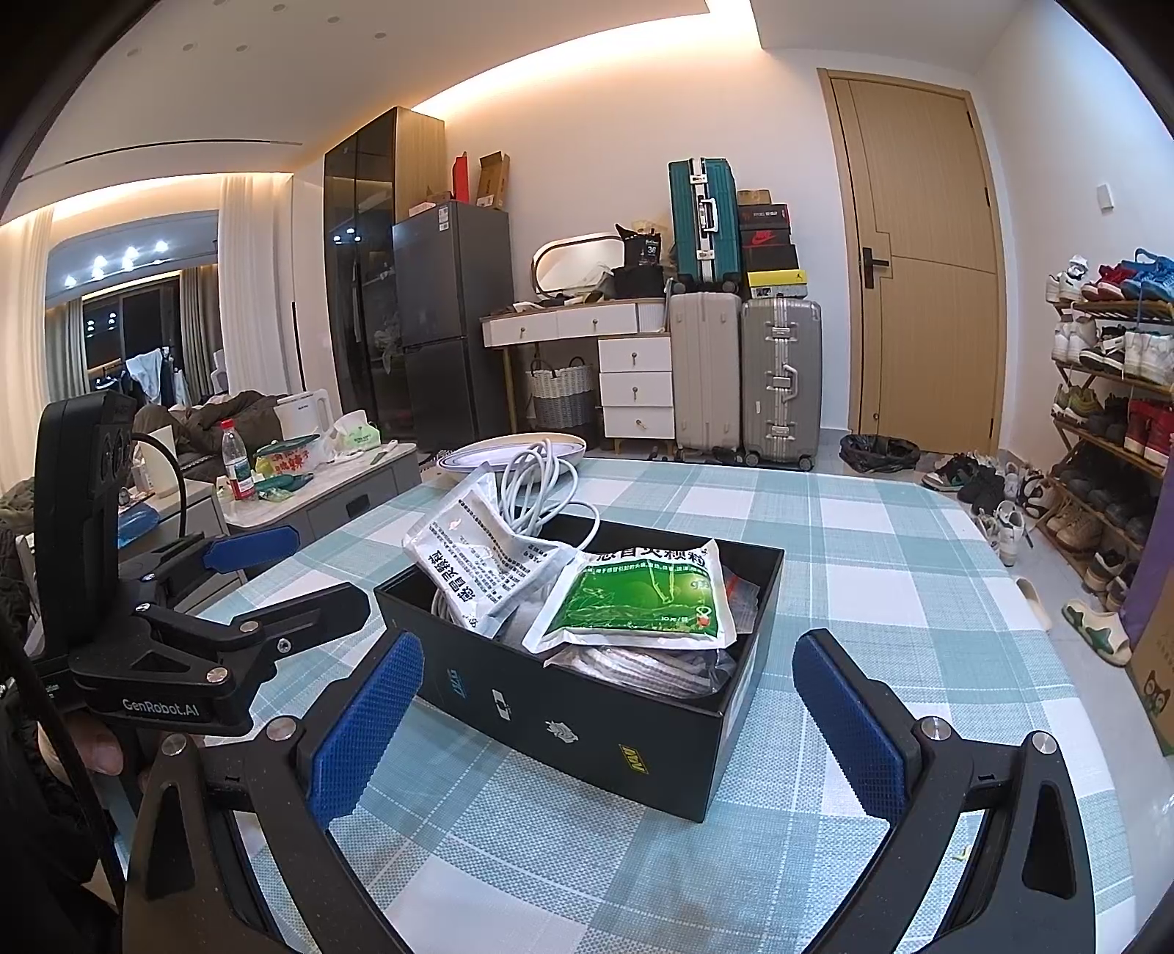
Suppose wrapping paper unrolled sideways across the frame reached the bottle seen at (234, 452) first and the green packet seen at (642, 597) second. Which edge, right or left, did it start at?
Left
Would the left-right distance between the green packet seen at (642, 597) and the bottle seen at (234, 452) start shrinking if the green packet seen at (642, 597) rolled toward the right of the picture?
No
